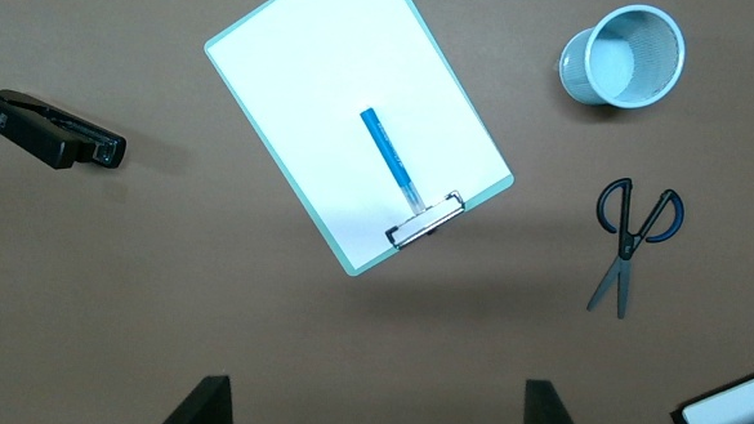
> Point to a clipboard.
x=355, y=93
